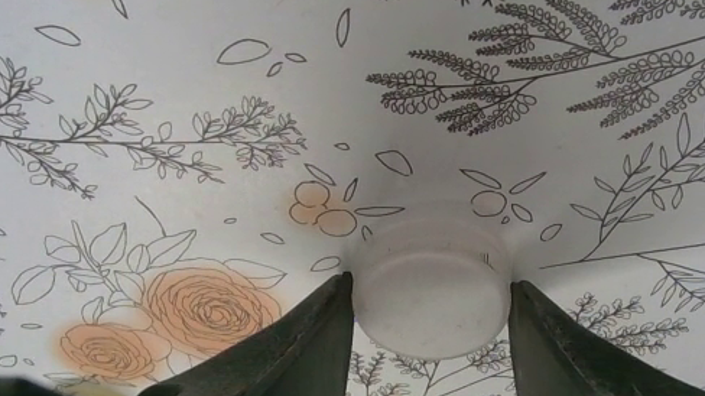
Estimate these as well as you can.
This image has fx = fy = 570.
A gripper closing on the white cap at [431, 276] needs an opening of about 3.8 cm.
